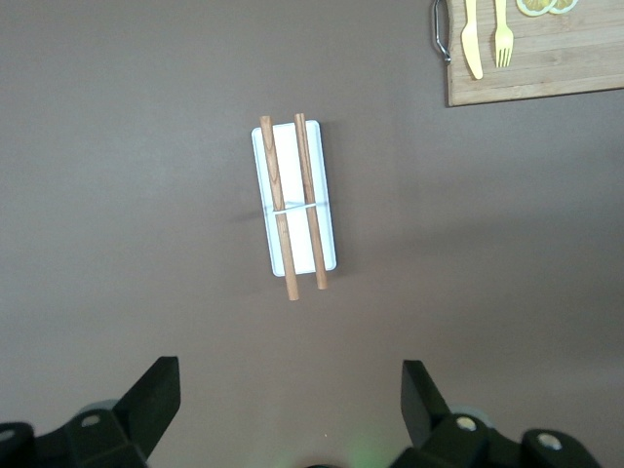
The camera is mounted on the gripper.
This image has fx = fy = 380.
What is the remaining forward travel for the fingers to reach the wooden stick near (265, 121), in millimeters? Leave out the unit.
318

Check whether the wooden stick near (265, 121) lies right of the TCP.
No

